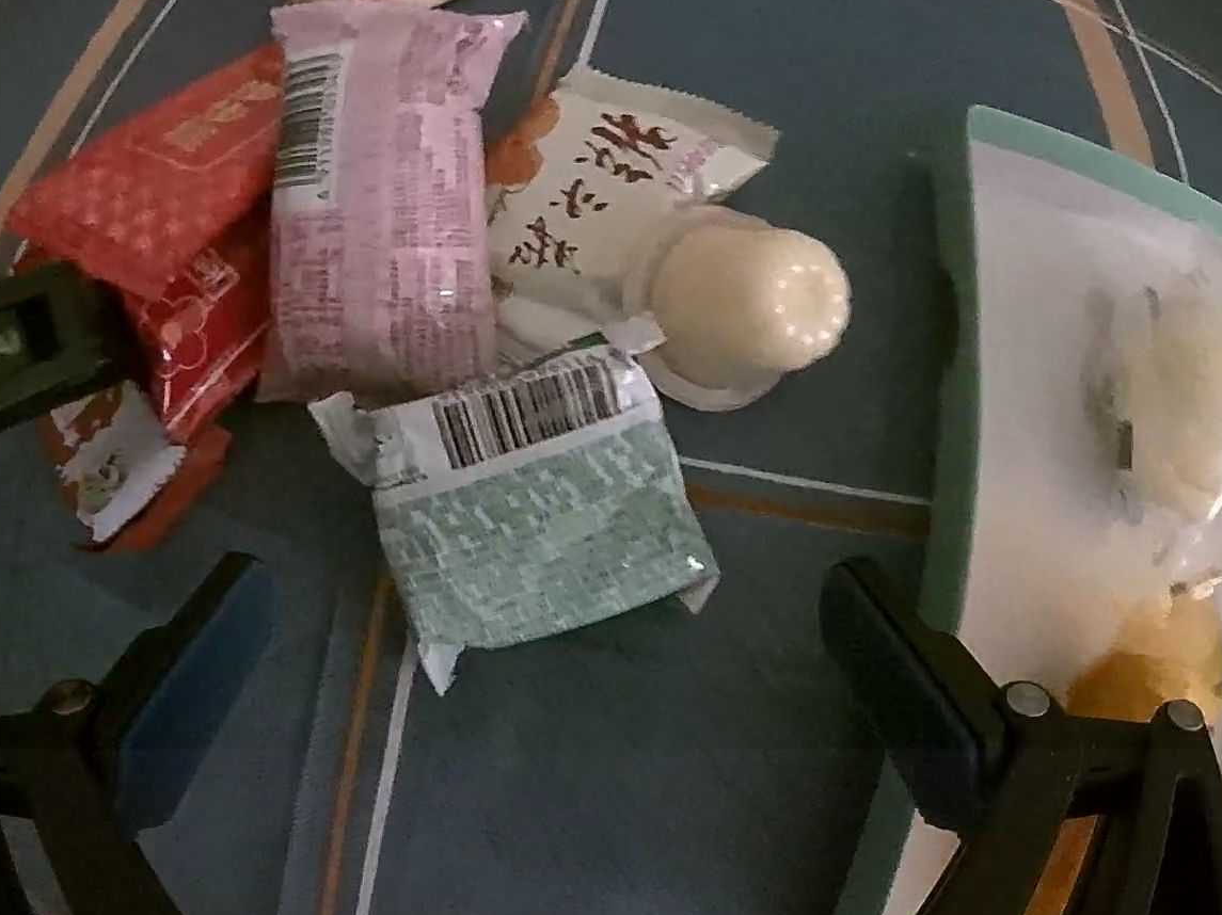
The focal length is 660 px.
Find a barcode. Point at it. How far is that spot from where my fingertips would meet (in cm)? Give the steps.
Where the fingertips would meet: at (545, 542), depth ≈ 12.9 cm
Barcode: at (497, 420), depth ≈ 11.6 cm
Forward = object depth − fingertip depth = 11.6 − 12.9 = -1.3 cm
Right of the fingertips ≈ -0.9 cm
Down from the fingertips ≈ -2.6 cm
Total distance = √(forward² + right² + down²) = √((-1.3)² + (-0.9)² + (-2.6)²) = 3.0 cm
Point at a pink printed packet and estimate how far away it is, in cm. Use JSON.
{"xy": [379, 261], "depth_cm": 12.9}
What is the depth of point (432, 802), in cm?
12.8
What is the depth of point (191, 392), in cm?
13.7
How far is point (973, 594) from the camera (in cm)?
12.5
